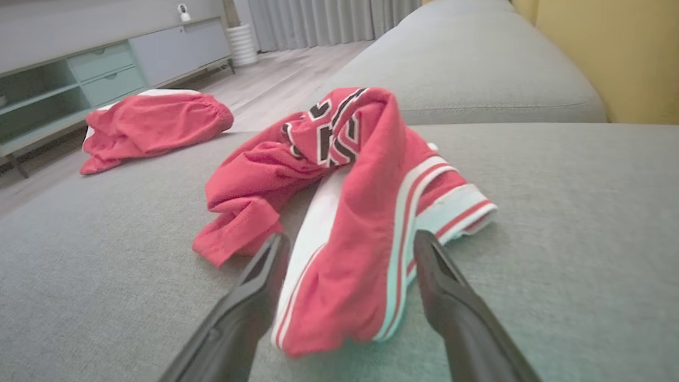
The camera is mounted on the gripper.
The surface at [420, 72] is at a depth of 62.4 centimetres.
Between the surface at [239, 63] and the surface at [420, 72], the distance is 314.1 centimetres.
The photo places the surface at [110, 33] at a depth of 234.9 centimetres.
